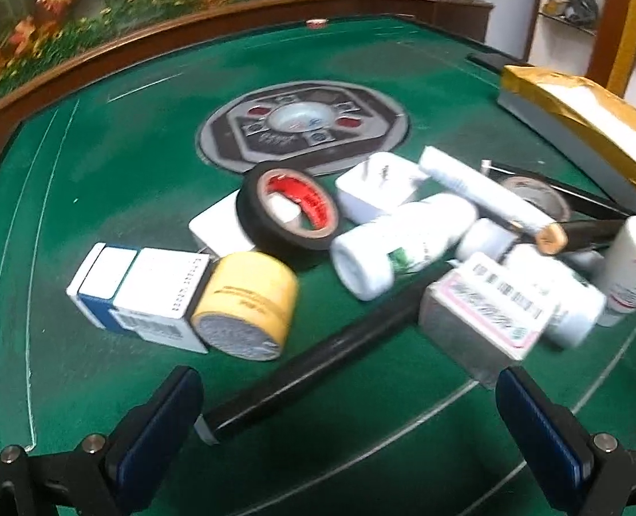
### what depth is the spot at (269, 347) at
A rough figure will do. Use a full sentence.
From the lens, the spot at (269, 347) is about 127 mm away.

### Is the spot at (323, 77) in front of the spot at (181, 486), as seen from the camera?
nope

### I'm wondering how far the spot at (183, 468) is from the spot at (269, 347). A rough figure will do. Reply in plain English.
Straight-line distance, the spot at (269, 347) to the spot at (183, 468): 60 mm.

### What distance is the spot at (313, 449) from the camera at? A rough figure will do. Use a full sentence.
From the look of it, the spot at (313, 449) is 116 mm from the camera.

